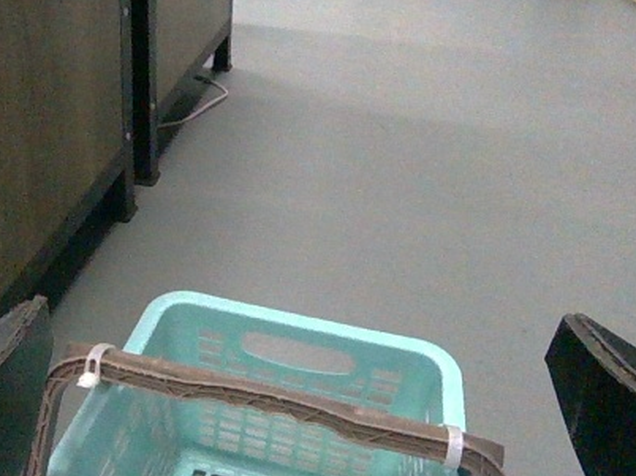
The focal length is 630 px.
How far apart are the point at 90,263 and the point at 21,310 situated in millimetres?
938

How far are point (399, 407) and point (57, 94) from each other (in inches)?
20.93

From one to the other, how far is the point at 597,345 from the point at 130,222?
1.05 meters

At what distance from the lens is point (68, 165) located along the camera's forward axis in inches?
31.58

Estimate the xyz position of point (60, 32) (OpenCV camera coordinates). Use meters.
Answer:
(-0.310, -0.249, 0.720)

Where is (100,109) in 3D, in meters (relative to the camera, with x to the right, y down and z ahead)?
(-0.313, -0.184, 0.873)

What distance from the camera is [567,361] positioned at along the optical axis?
99mm

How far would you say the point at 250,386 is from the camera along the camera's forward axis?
1.308 ft

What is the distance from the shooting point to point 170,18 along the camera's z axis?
1096 millimetres

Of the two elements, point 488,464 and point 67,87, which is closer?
point 488,464

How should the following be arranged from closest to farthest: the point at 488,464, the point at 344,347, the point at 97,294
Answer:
the point at 488,464, the point at 344,347, the point at 97,294

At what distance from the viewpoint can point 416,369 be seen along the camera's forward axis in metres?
0.62

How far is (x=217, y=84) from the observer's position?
5.501ft

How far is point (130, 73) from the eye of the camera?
3.144 ft

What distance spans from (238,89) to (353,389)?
1.17m

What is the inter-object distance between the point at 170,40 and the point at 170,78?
0.240ft

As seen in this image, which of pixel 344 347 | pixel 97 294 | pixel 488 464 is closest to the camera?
pixel 488 464

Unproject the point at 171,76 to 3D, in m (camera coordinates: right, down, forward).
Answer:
(-0.279, -0.308, 1.166)

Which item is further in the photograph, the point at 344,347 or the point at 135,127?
the point at 135,127

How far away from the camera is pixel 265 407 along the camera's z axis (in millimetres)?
397

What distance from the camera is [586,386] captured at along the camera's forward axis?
98mm

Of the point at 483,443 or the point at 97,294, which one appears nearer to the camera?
the point at 483,443

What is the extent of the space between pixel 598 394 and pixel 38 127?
72.4 cm
